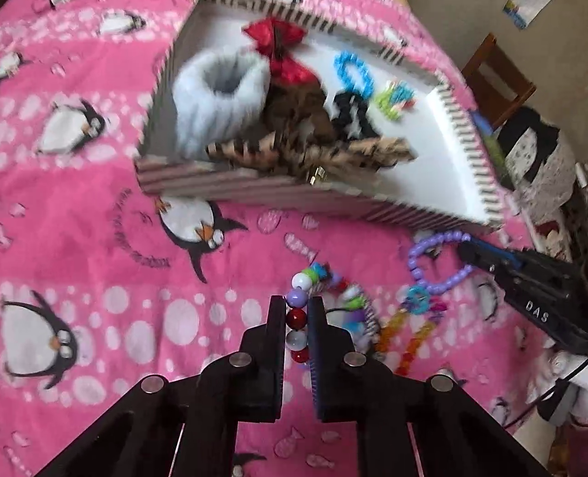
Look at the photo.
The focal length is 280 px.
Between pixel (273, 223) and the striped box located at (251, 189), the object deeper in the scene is pixel (273, 223).
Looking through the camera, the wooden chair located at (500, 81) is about seventy-seven centimetres away.
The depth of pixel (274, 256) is seventeen centimetres.
